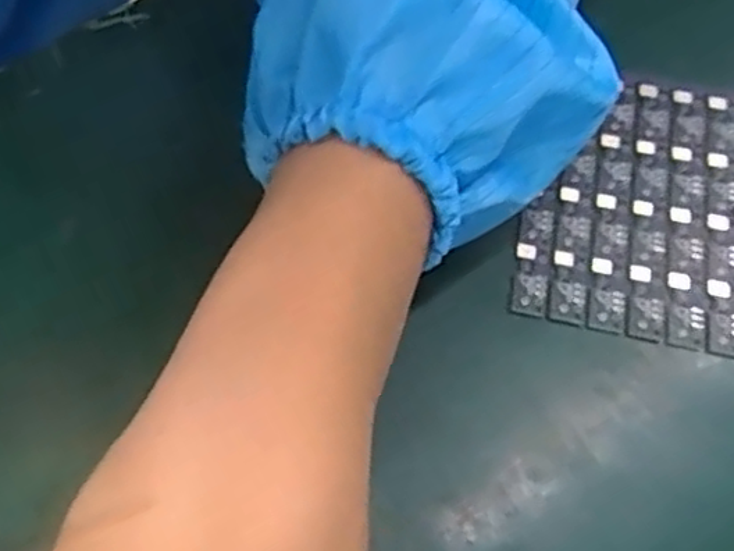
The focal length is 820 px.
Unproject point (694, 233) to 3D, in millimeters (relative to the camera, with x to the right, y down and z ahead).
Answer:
(108, -14, 286)

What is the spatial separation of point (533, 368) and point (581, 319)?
0.024 meters

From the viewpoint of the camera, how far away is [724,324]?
271mm

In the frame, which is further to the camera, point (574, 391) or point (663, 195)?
point (663, 195)

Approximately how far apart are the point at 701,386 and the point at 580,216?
6.6cm

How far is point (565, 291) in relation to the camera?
0.889ft

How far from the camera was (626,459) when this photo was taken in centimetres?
24.8

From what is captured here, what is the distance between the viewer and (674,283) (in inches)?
10.88

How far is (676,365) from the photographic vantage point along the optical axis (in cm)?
26.4

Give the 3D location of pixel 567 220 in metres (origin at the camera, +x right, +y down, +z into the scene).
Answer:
(0.067, -0.019, 0.284)

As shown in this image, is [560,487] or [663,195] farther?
[663,195]

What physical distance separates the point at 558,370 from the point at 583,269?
3.7cm

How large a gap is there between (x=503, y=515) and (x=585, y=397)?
1.74 inches

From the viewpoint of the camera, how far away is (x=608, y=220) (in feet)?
0.937

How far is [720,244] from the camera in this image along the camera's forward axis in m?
0.283

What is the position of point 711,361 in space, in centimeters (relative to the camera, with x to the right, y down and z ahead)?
(10.5, 2.6, 26.6)

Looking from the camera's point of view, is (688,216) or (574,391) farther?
(688,216)

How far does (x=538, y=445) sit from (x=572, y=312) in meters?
0.046

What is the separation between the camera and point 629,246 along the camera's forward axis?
0.280m

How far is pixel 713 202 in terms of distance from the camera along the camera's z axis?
29.2cm
